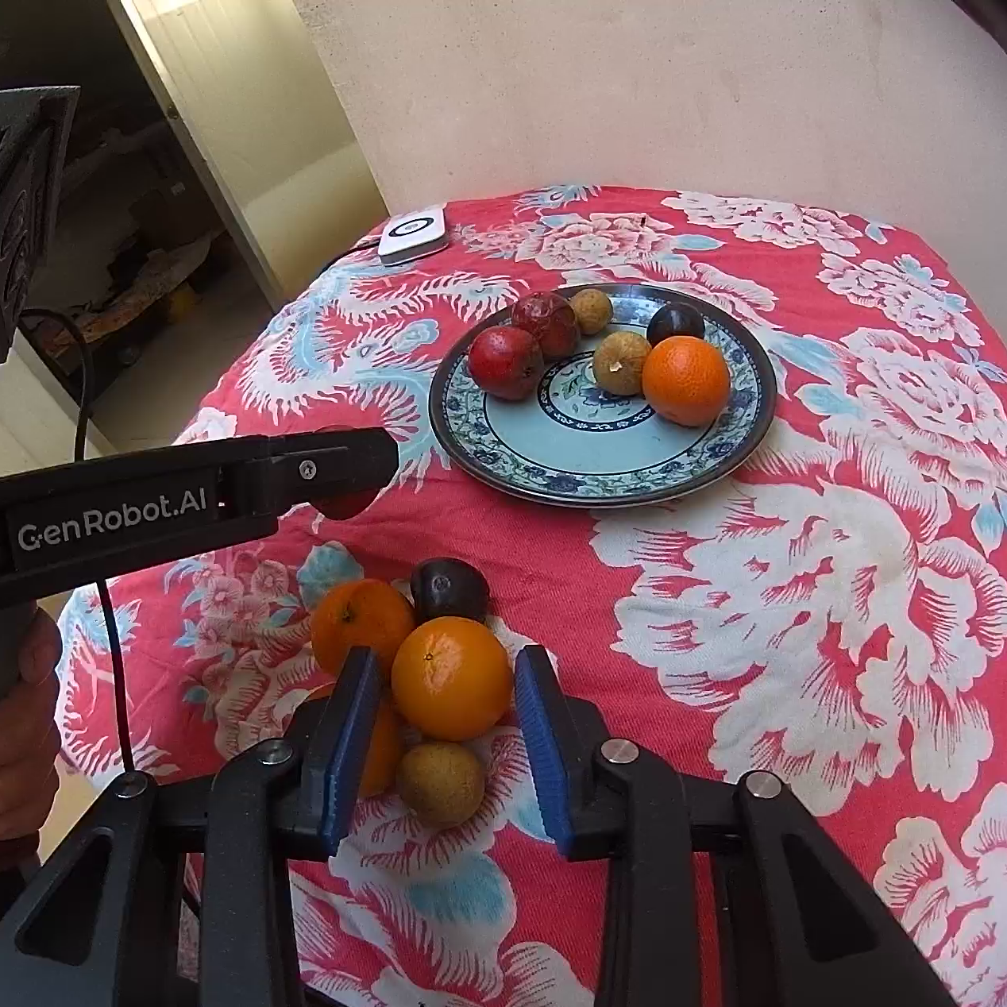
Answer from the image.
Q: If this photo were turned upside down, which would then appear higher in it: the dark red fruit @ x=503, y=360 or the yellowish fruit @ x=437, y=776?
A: The yellowish fruit.
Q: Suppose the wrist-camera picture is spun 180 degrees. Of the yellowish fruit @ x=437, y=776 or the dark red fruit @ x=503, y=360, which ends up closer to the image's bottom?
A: The dark red fruit.
